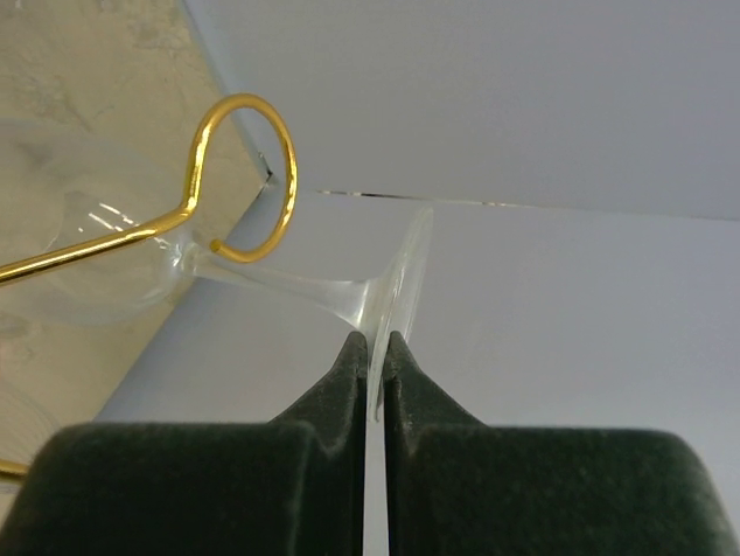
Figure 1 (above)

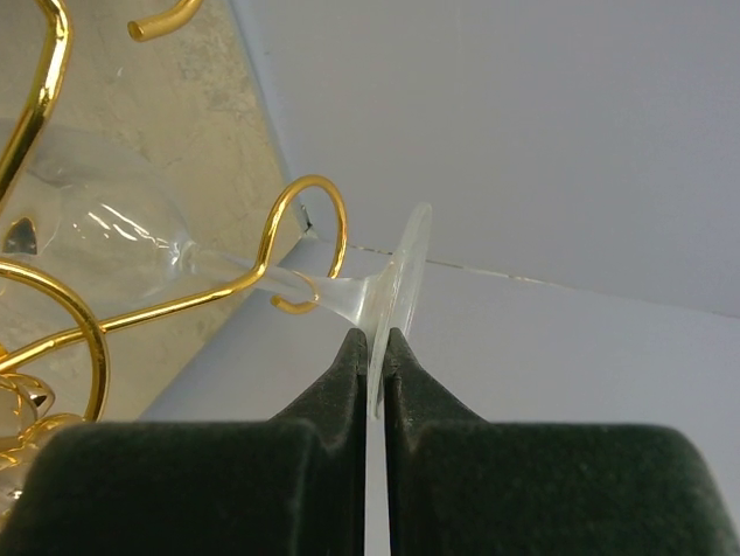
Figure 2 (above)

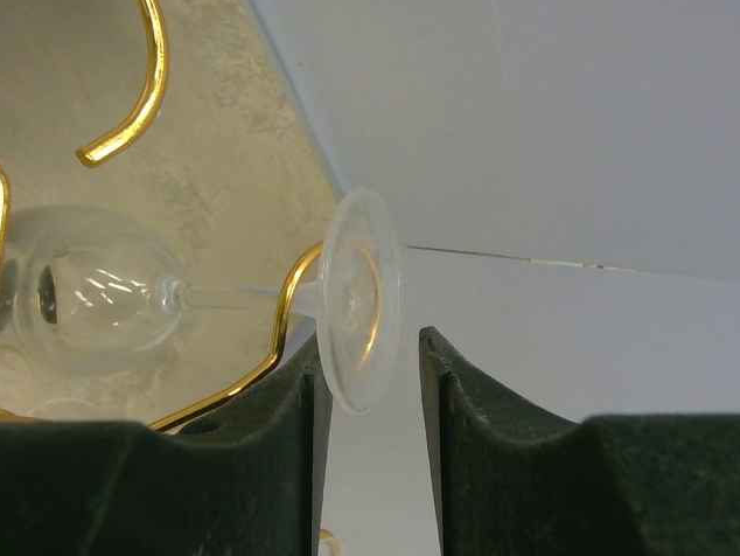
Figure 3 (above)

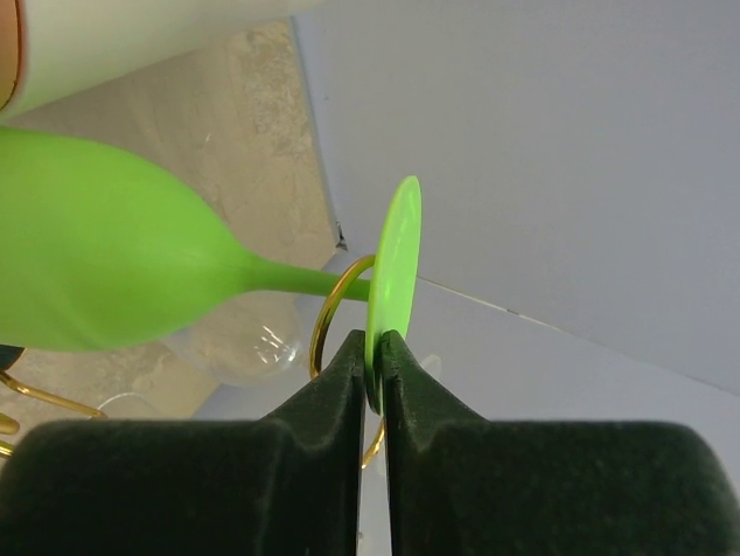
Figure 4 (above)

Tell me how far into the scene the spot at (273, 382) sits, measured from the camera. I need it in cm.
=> 61.7
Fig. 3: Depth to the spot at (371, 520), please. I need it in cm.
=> 41.8
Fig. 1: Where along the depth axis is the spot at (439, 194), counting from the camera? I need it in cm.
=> 58.2
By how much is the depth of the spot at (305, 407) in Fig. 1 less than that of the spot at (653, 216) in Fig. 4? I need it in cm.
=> 37.0
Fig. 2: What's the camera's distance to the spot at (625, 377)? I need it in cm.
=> 45.2
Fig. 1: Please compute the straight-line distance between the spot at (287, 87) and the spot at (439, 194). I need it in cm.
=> 22.3
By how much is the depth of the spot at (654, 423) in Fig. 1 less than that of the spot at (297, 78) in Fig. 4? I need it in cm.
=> 16.8
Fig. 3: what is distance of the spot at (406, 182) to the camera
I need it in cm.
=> 57.8
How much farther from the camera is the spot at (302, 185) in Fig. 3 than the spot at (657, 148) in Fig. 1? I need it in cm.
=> 11.8
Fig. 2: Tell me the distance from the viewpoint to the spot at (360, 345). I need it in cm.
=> 12.4
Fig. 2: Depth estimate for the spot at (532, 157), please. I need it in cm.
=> 46.7
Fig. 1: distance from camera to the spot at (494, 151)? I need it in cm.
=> 50.7
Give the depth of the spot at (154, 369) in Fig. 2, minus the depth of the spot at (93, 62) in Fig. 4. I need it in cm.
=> 34.6
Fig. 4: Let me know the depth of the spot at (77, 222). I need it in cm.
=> 13.7
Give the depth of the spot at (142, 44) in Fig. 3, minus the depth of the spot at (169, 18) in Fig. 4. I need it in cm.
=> 23.7
